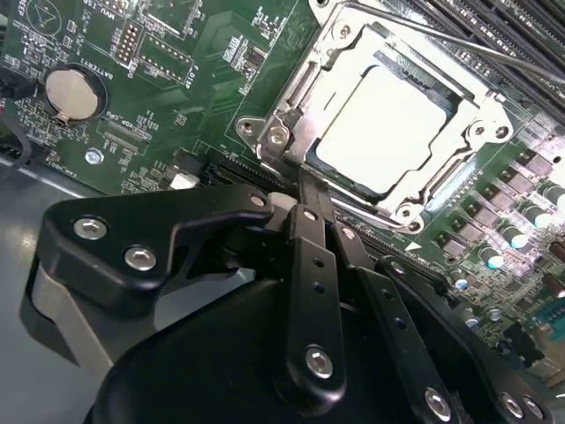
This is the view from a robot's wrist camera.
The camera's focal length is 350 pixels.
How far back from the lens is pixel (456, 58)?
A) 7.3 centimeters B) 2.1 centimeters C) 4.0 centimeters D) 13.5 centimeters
D)
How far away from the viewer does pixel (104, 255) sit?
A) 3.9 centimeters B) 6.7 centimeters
B)
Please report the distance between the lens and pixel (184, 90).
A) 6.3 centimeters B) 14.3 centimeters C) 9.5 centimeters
B)
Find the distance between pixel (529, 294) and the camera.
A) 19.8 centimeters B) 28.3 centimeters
A)
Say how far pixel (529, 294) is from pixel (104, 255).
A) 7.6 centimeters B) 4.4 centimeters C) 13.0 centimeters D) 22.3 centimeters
D)
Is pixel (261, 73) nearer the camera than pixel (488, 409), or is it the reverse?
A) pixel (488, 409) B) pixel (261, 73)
A)
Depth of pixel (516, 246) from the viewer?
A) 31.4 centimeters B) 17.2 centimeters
B)
